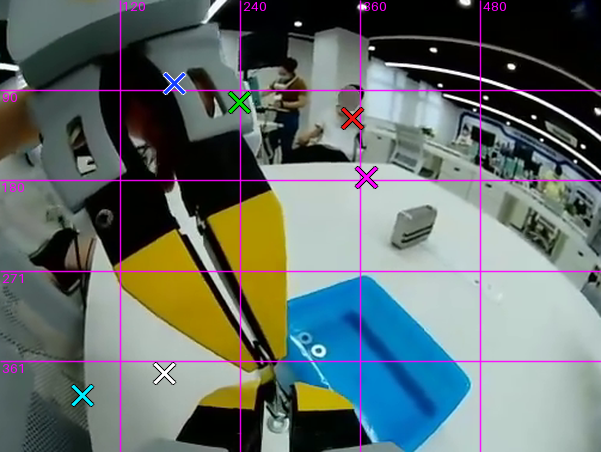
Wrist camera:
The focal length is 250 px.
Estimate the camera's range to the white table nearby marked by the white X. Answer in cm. About 18.6 cm
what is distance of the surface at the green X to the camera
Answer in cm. About 7.5 cm
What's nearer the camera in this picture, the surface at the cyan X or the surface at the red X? The surface at the cyan X
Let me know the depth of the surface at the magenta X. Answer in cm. About 85.5 cm
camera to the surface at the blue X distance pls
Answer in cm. About 6.8 cm
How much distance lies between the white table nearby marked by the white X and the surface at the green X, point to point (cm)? About 24.0 cm
